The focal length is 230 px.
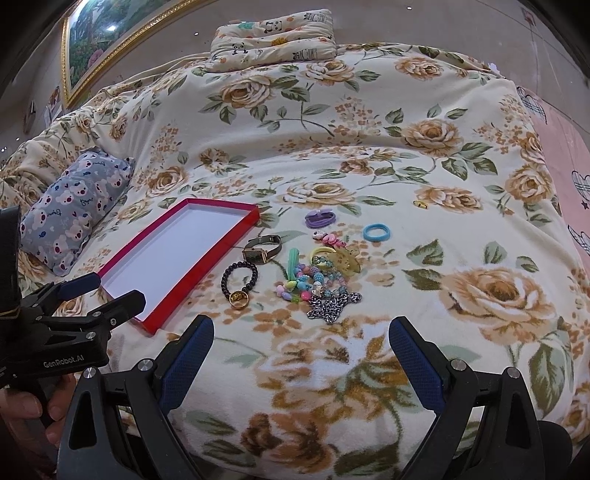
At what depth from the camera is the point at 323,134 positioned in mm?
589

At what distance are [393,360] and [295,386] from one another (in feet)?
0.291

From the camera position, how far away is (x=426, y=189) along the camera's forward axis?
1.359 ft

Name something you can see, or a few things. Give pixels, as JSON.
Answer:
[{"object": "small yellow ring", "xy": [420, 204]}, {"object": "chain", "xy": [332, 304]}]

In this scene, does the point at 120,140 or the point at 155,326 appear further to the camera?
the point at 120,140

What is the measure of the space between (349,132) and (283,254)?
1.487 feet

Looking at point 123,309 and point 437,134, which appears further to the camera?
point 437,134

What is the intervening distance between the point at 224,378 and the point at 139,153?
2.978 ft

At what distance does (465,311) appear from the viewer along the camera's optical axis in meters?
0.191

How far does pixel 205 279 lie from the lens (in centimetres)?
30.7

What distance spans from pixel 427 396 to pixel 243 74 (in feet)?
2.693

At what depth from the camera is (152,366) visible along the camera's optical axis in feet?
0.216

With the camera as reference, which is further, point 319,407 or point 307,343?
point 307,343

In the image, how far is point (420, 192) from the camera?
1.344 feet

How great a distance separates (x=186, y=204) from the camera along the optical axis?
48.3 centimetres

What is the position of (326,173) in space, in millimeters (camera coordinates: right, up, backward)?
(67, 193, -527)

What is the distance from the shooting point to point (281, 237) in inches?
14.25

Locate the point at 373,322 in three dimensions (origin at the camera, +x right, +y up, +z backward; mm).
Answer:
(73, -69, -209)
